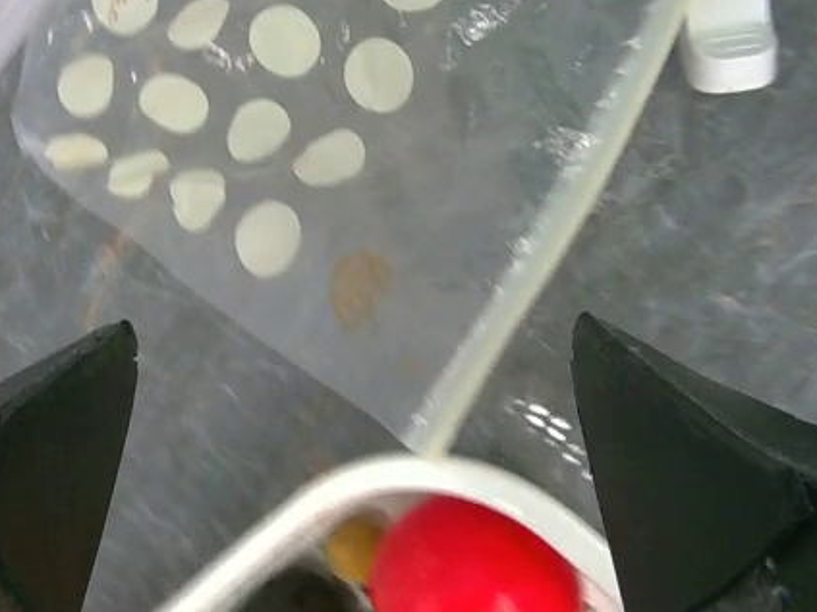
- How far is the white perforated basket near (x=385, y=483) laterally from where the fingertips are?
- right by 10 mm
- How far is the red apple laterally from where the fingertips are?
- right by 41 mm
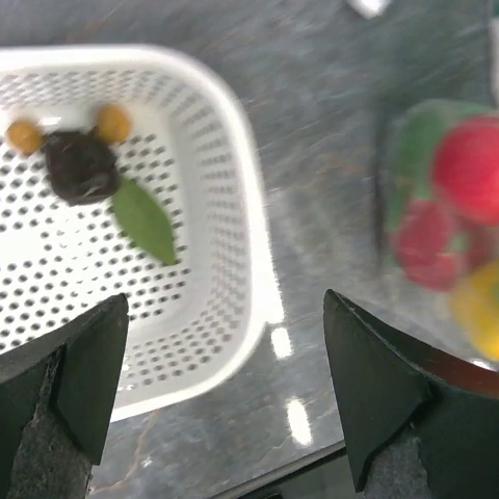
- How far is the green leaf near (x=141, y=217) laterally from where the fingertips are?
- left by 71 mm
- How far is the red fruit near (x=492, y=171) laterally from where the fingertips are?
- right by 175 mm
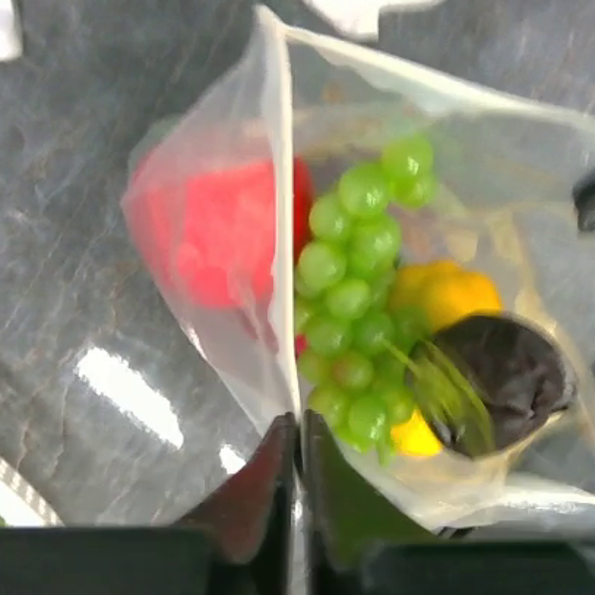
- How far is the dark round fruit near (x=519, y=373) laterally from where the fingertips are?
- right by 79 mm
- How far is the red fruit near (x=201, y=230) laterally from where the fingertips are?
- left by 37 mm
